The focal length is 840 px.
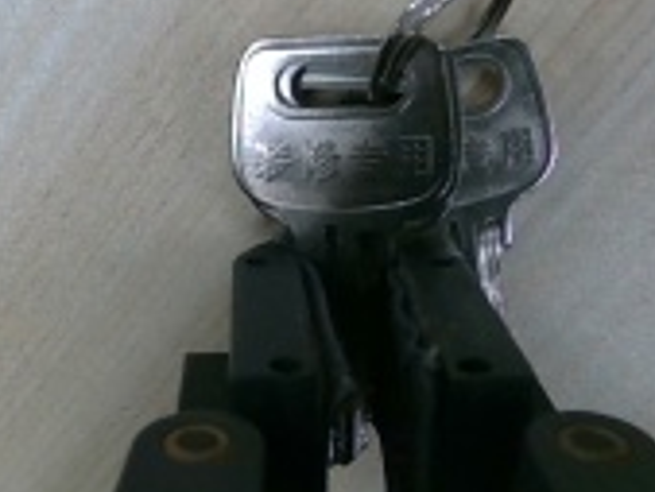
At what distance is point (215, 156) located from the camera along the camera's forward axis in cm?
10.2

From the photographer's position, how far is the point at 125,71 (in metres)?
0.102

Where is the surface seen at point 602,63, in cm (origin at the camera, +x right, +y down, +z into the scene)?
(3.3, -2.2, 10.4)

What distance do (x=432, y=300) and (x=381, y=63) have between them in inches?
0.92

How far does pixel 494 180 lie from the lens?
85 mm

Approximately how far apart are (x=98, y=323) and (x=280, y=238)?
0.036 m

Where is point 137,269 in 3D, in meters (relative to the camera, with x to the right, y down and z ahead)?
(-0.025, 0.003, 0.109)

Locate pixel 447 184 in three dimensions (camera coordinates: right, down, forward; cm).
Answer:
(1.2, -0.6, 8.5)

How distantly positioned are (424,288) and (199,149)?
1.43 inches

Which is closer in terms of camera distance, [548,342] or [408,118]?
[408,118]

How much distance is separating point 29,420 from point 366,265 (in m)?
0.058

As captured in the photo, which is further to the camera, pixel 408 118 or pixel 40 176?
pixel 40 176

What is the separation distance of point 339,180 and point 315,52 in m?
0.013

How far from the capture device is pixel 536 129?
0.089 metres

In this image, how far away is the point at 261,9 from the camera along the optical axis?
10.0 cm

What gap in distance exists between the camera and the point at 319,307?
86 mm

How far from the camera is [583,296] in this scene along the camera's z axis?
11.2 centimetres

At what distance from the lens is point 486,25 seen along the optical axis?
89 mm

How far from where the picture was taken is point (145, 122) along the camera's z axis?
0.104 meters

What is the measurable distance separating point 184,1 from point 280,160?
1.13 inches
